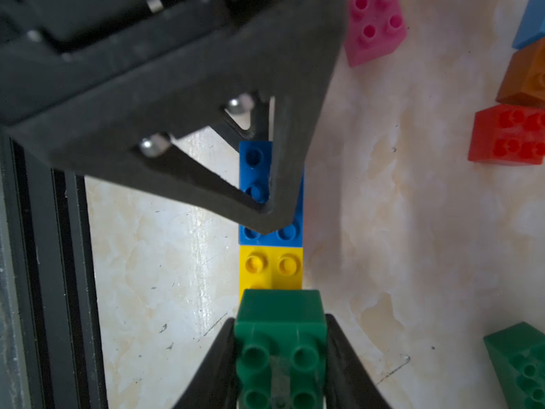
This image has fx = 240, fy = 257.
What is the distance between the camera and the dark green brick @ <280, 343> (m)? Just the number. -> 0.082
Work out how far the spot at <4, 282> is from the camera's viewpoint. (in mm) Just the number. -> 191
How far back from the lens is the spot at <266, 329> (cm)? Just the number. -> 8.2
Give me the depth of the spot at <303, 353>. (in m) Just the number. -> 0.082
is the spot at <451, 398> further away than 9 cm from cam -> Yes
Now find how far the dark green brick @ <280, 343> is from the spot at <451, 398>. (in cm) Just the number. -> 18.6
